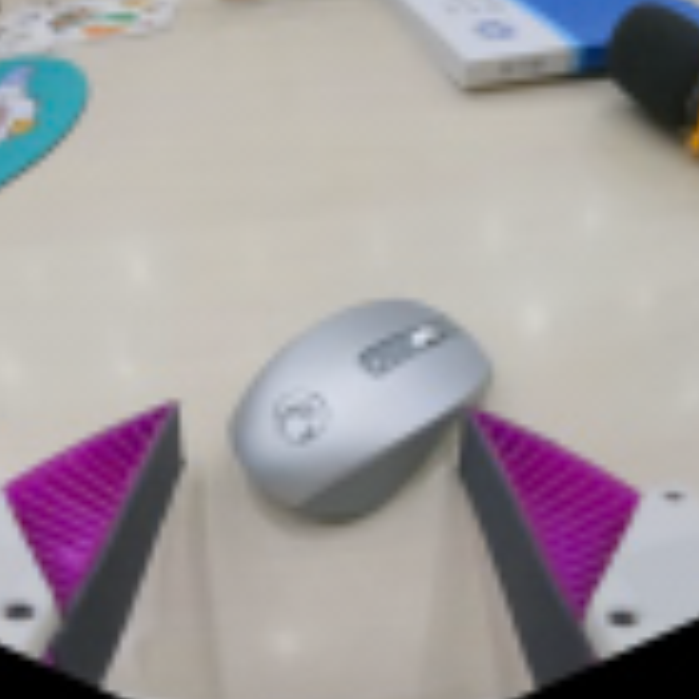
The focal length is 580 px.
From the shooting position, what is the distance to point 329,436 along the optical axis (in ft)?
0.609

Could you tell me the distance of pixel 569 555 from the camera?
0.342 feet

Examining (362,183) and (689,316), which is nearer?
(689,316)

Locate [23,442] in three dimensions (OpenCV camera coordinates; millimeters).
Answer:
(-130, 46, 210)

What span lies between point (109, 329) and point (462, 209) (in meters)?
0.182

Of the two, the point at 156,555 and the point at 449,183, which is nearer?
the point at 156,555

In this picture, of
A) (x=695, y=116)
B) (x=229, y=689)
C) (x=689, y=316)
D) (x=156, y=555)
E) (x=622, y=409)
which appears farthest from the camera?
(x=695, y=116)

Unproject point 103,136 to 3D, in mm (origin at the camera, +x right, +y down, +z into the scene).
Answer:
(-160, -131, 334)

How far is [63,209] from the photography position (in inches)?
11.46

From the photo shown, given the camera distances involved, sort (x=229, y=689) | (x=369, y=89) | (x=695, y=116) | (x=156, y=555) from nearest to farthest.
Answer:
(x=229, y=689) → (x=156, y=555) → (x=695, y=116) → (x=369, y=89)

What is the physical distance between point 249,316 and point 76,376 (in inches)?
3.16

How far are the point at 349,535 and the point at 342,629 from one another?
3.5cm

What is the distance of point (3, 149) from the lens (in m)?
0.322

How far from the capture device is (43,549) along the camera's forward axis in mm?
95

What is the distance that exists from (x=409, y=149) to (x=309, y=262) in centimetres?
10.4

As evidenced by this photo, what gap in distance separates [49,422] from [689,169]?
37.2 centimetres

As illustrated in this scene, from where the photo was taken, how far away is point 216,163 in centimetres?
31.5

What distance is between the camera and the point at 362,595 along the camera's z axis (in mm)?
183

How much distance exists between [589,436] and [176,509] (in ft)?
0.507

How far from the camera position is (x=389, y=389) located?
19.4 cm

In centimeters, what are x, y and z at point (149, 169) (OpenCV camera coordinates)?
(-11.6, -10.0, 31.1)

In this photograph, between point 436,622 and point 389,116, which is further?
point 389,116

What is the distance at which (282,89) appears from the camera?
362 millimetres
